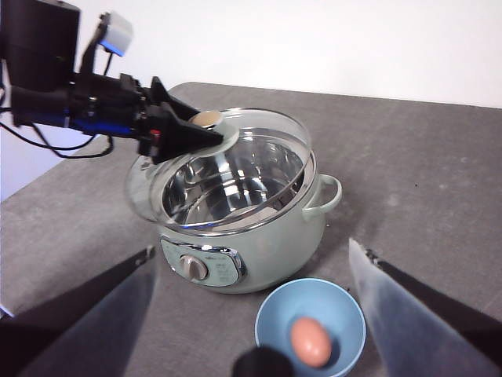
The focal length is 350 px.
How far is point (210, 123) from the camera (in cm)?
44.9
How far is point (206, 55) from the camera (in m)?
1.020
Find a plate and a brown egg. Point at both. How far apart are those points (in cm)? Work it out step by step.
Plate: at (345, 301), depth ≈ 40.7 cm
Brown egg: at (311, 340), depth ≈ 38.8 cm
Difference in the image plane ≈ 5.5 cm
Depth difference = 40.7 - 38.8 = 1.9 cm
Total distance = √(difference in the image plane² + depth difference²) = √(5.5² + 1.9²) = 5.8 cm
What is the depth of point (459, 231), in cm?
50.7
